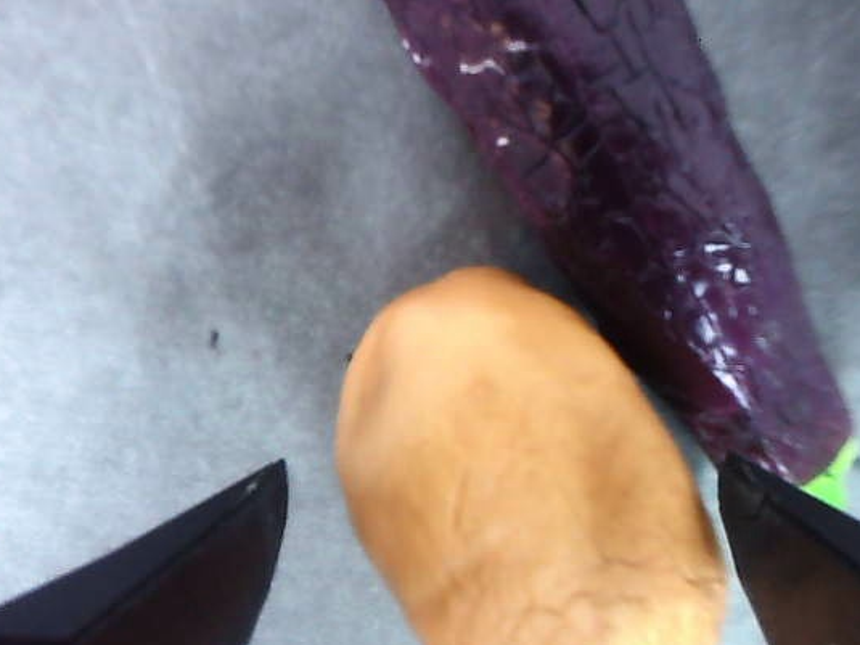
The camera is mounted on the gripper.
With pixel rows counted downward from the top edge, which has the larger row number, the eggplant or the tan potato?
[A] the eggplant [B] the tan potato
B
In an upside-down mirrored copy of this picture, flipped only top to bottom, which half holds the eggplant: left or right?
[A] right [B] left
A
